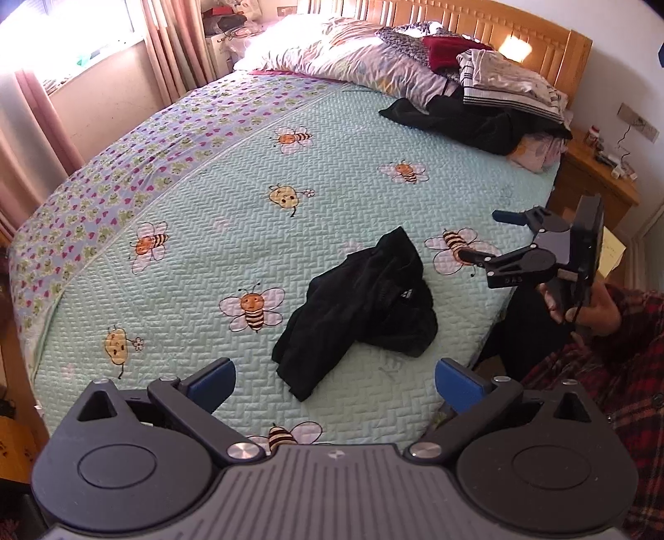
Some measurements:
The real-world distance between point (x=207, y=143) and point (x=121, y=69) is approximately 1.66 meters.
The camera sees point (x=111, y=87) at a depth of 1.52 meters.
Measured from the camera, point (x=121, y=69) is 1.49 meters away.
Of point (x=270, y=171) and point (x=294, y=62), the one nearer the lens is point (x=270, y=171).
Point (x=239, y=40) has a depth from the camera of 1.69 meters.
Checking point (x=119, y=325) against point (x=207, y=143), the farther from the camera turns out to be point (x=207, y=143).
